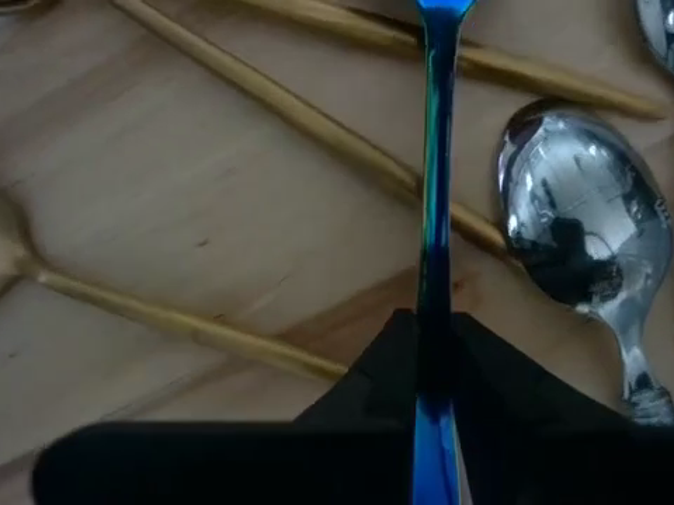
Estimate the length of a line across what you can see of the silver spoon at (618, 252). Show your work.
Physical span ≈ 3.3 cm
Edge pixels: (555, 298), (669, 216)
Apparent span = √((669 − 555)² + (298 − 216)²) = 140 px
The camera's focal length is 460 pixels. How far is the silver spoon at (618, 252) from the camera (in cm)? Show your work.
Distance from the camera = focal length × physical span / apparent span = 460 × 3.3 / 140 = 10.8 cm
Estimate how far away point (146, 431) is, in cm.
3.5
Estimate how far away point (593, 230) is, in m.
0.103
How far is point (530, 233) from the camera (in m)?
0.104
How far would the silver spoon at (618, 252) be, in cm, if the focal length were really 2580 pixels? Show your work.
Distance from the camera = focal length × physical span / apparent span = 2580 × 3.3 / 140 = 60.8 cm
